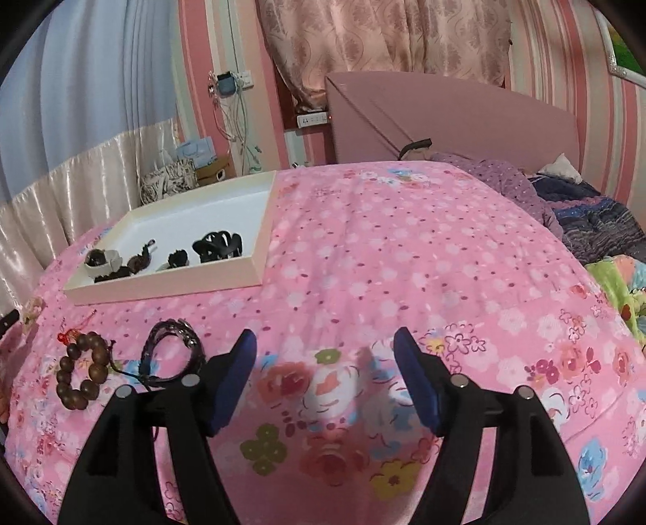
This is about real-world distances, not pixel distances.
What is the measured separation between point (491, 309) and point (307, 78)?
1.230 metres

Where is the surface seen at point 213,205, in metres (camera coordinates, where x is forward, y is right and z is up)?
(0.394, -0.191, 0.103)

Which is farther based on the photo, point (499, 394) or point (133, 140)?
point (133, 140)

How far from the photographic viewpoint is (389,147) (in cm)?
105.3

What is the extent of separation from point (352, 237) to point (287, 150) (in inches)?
42.74

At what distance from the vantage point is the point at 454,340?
14.7 cm

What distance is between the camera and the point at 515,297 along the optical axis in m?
0.161

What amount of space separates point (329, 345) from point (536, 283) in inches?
7.74

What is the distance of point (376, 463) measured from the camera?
0.097 m

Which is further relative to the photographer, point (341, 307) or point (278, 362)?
point (341, 307)

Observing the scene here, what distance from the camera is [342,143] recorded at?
103.2 centimetres

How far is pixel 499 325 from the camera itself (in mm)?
146

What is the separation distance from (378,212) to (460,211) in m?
0.110

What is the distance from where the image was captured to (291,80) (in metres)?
0.908

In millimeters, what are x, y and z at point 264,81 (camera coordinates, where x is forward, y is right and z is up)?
(930, -282, 882)

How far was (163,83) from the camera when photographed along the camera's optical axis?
2.561 ft

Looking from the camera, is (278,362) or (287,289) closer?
(278,362)

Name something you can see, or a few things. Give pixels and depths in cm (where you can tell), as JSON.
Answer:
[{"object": "dark braided cord bracelet", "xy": [174, 351]}, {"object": "watch", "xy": [101, 260]}, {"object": "brown bead bracelet", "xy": [82, 370]}, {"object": "shallow white tray", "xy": [258, 242], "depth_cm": 23.1}]
